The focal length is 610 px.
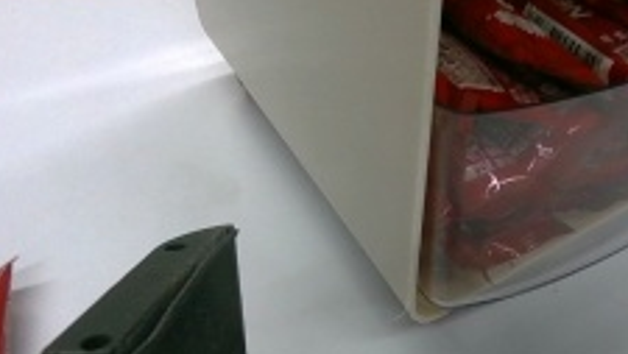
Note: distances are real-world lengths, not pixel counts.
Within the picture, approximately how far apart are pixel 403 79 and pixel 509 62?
0.036m

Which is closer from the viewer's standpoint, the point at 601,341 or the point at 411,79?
the point at 411,79

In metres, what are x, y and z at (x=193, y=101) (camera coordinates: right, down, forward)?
(-0.045, -0.029, 0.250)

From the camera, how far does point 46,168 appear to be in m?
0.227

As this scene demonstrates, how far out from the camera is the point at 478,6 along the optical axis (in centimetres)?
13.3

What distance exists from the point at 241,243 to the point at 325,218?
2.7 cm

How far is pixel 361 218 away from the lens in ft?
0.499

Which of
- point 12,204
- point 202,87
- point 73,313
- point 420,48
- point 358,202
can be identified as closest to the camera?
point 420,48

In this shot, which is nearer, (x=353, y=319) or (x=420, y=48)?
(x=420, y=48)

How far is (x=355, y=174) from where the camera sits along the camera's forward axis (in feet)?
0.472

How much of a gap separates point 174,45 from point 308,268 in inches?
5.62

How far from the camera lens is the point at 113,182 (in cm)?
21.9

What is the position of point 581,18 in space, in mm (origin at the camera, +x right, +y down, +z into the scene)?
(63, -38, 137)

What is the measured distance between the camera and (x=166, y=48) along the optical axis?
28.0 centimetres

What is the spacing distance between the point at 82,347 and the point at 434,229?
0.073m

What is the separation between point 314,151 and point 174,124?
89mm

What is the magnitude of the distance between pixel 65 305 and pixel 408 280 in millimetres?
103

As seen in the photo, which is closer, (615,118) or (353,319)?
(615,118)

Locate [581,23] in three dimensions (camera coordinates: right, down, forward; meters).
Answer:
(0.062, -0.036, 0.134)

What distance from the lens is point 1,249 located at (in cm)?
20.0

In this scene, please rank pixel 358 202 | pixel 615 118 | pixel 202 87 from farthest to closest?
pixel 202 87
pixel 358 202
pixel 615 118

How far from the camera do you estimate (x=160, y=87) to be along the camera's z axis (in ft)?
0.849

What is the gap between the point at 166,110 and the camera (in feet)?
0.810
